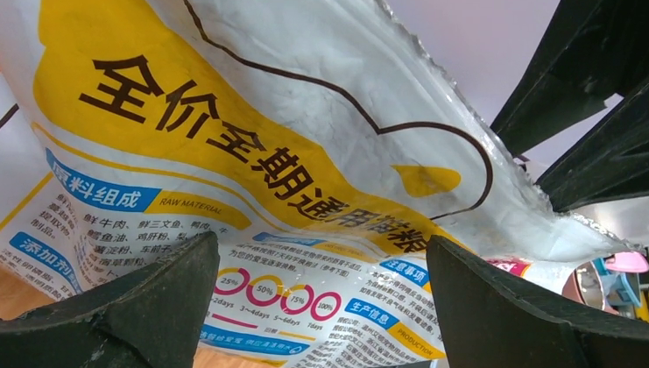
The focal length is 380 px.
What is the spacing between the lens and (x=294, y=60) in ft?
0.296

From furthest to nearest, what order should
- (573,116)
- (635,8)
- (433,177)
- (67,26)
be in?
(573,116)
(635,8)
(433,177)
(67,26)

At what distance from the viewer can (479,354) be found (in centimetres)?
9.8

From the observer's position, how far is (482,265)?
0.349 feet

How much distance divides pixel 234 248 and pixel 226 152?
52 mm

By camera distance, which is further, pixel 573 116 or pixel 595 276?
pixel 595 276

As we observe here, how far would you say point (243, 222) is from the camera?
13.7 centimetres

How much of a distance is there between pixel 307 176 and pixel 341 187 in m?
0.011

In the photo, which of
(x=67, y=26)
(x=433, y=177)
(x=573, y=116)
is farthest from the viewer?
(x=573, y=116)

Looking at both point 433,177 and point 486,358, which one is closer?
point 486,358

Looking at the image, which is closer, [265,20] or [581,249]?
[265,20]

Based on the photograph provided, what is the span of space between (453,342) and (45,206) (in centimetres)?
14.0

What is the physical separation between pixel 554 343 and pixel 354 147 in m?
0.066

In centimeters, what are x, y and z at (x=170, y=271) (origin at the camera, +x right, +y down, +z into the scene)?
(-4.1, 2.3, 10.0)

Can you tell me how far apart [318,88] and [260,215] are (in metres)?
0.055

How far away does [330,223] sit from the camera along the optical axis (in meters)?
0.137

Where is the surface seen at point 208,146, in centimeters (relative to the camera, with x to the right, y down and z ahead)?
(-3.4, -1.1, 11.0)

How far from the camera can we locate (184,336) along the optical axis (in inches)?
4.31

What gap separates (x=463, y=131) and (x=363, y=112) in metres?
0.029

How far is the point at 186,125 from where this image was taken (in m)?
0.103

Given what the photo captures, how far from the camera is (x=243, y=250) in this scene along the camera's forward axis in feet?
0.499

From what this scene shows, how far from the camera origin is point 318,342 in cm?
18.5

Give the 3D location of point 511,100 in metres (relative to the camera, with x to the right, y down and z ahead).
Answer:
(0.075, -0.034, 0.153)
